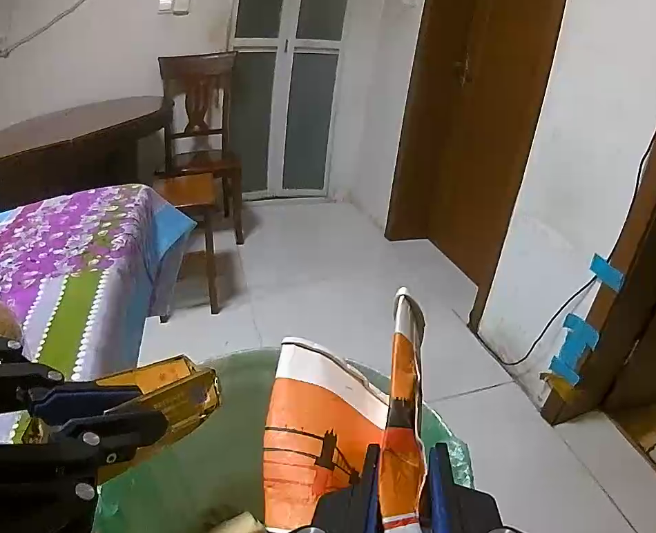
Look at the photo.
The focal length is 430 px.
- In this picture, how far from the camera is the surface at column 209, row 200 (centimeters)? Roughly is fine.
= 146
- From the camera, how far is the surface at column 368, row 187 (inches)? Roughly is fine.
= 98
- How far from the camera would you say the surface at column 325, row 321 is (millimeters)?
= 1604
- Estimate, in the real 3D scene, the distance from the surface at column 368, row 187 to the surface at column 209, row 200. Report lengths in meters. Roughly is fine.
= 1.24
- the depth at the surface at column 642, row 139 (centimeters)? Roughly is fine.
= 81
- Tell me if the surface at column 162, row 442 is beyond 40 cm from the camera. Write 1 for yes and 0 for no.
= 0
